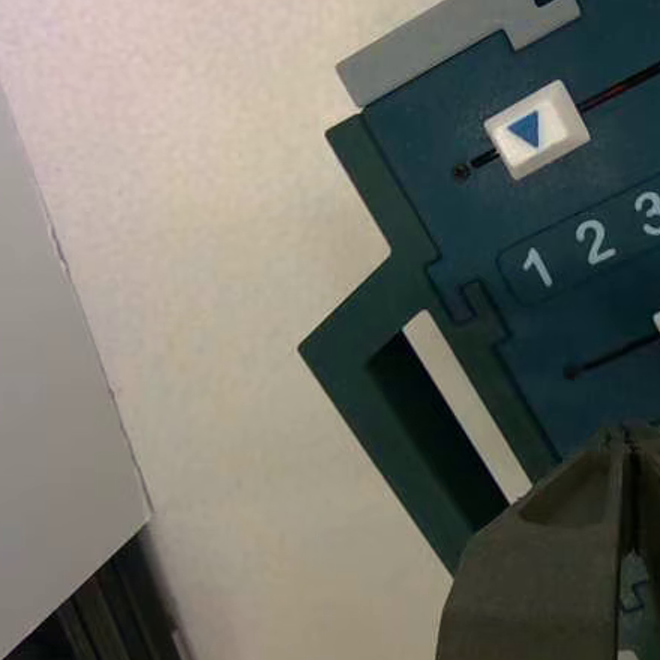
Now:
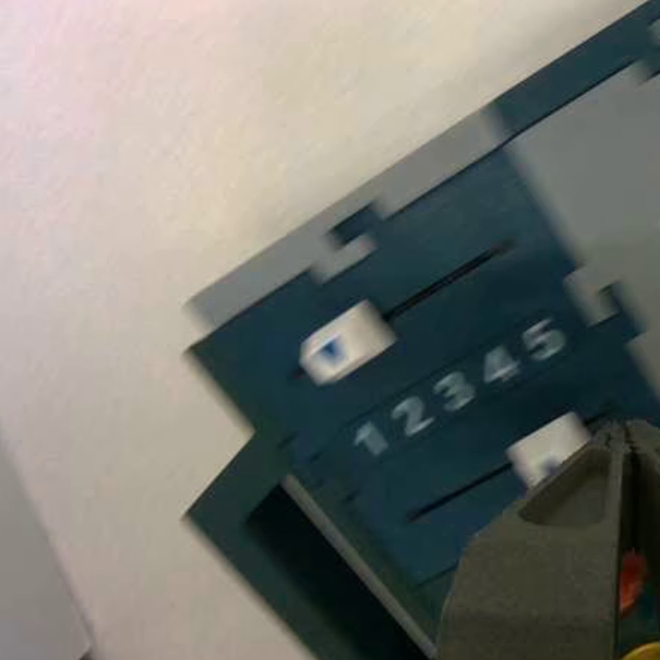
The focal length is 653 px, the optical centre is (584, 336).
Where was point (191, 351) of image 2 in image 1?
[333, 133]
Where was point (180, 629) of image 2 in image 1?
[246, 509]
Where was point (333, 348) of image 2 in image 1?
[533, 124]
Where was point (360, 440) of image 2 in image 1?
[530, 265]
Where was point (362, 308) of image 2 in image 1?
[555, 91]
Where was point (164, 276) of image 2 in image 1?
[267, 98]
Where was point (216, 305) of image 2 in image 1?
[376, 70]
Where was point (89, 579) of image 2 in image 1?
[154, 444]
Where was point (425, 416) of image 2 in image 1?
[606, 245]
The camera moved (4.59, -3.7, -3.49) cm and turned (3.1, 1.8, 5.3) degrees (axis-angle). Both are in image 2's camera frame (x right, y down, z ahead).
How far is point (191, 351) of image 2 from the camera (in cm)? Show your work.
In image 1: (333, 133)
Lens distortion: small
Without the rotation = (333, 133) rotated by (-3.1, -1.8, -5.3) degrees = (297, 194)
Parallax in y = 194 - 351 = -157 px
Pixels from centre = 194 - 336 = -142 px
Depth = (focal length · move down - pixels from centre · move ahead) / parallax = (653 · (-3.7) - (-142) · (-3.49)) / (-157) = (-2416.1 - 495.58) / (-157) = -2911.68 / (-157) = 18.5 cm
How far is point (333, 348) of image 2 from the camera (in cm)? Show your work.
In image 1: (533, 124)
Lens distortion: small
Without the rotation = (533, 124) rotated by (-3.1, -1.8, -5.3) degrees = (496, 168)
Parallax in y = 168 - 348 = -180 px
Pixels from centre = 168 - 336 = -168 px
Depth = (focal length · move down - pixels from centre · move ahead) / parallax = (653 · (-3.7) - (-168) · (-3.49)) / (-180) = (-2416.1 - 586.32) / (-180) = -3002.42 / (-180) = 16.7 cm
